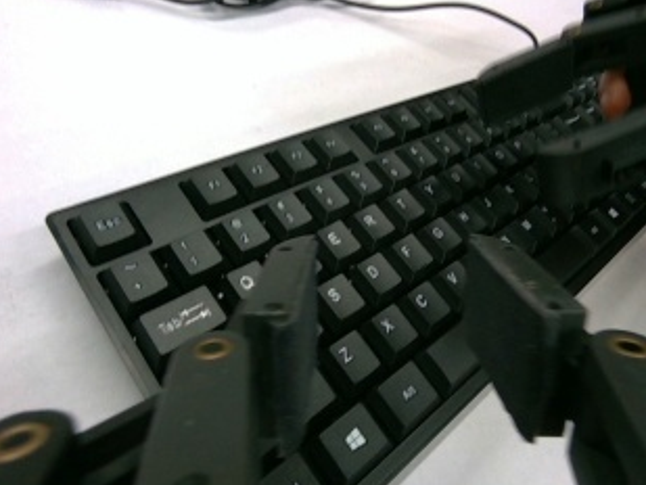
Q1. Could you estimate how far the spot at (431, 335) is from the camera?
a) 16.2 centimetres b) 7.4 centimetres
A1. a

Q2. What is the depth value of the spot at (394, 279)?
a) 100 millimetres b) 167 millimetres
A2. b

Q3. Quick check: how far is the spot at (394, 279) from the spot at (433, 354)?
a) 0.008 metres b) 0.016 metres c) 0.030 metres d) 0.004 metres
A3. c

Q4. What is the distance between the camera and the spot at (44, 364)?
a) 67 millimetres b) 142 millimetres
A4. b

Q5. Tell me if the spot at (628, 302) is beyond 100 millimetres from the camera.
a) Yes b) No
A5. a

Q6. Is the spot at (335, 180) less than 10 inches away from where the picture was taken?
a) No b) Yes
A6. b

